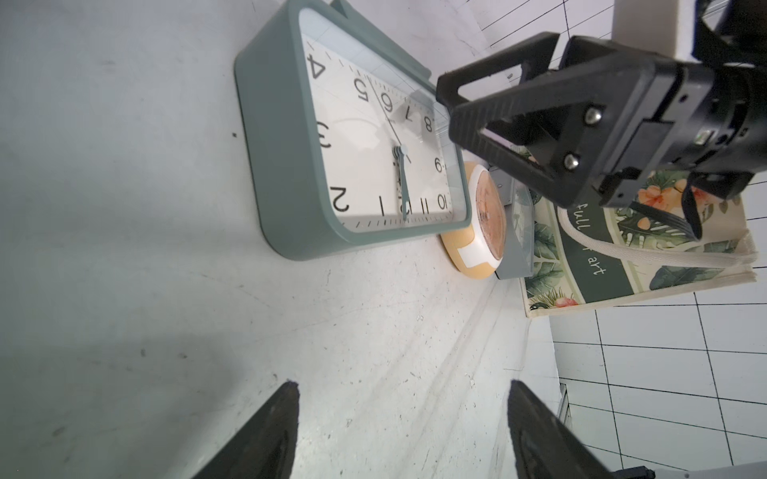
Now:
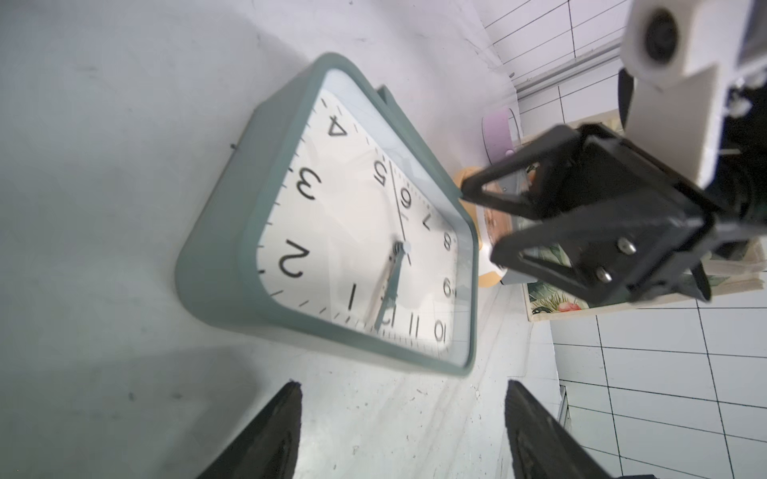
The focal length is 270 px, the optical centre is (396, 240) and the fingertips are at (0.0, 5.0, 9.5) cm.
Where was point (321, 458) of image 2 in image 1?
[316, 426]
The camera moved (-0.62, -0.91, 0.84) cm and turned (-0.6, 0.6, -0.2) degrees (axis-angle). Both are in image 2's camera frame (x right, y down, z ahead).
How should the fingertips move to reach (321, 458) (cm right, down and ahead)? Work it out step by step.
Match in image 1: (316, 426)
Lens distortion: small
Corrected for the turn = (316, 426) rotated by (0.6, -0.6, 0.2) degrees = (313, 422)
Shift in y = 422 − 458 = -36 px
Pixels from centre = 422 − 240 = 182 px
Depth = (focal length × move down − pixels from centre × move ahead) ÷ shift = (270 × (-0.91) − 182 × 0.84) ÷ (-36) = (-245.7 − 152.88) ÷ (-36) = -398.58 ÷ (-36) = 11.1 cm
Right of the camera ≈ -3.1 cm
Down from the camera ≈ 8.4 cm
Offset = (right, down, depth) − fingertips = (-3.1, 8.4, 11.1) − (0.0, 5.0, 9.5) = (-3.1, 3.4, 1.6) cm
Would the fingertips close on that exact spot? no
